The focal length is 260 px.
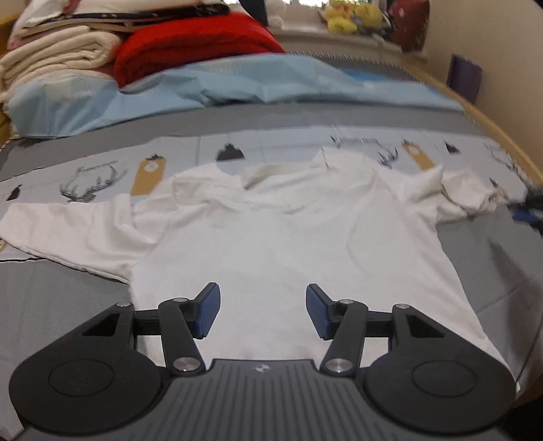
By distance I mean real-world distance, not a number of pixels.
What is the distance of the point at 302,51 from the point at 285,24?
0.711ft

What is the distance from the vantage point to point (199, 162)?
0.499 m

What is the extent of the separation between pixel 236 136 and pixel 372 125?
14.44 inches

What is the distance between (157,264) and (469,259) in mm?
500

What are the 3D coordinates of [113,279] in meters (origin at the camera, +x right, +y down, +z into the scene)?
(-0.227, 0.084, 0.317)

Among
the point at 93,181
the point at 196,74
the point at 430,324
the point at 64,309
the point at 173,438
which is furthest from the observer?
the point at 196,74

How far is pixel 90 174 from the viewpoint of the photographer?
1.563 feet

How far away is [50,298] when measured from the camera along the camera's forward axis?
27.9 centimetres

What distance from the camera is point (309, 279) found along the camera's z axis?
1.066 feet

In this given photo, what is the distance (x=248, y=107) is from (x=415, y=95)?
0.675 m

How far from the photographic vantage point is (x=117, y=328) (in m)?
0.070

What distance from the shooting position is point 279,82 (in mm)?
692

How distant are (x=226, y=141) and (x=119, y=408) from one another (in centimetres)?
56.3

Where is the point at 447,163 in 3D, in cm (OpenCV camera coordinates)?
(45.1, -14.9, 54.1)

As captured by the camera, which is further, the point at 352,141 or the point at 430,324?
the point at 352,141

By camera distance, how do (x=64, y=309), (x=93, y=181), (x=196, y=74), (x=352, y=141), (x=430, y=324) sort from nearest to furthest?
(x=430, y=324), (x=64, y=309), (x=93, y=181), (x=352, y=141), (x=196, y=74)

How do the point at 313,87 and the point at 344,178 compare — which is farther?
the point at 313,87

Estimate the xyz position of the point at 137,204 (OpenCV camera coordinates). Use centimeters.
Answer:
(-23.4, -2.9, 41.1)

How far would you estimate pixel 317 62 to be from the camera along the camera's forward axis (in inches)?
27.18

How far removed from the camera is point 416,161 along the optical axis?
0.535 metres

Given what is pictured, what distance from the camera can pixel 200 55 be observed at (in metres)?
0.646

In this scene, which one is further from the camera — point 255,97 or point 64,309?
point 255,97

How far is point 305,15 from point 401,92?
1.267 metres
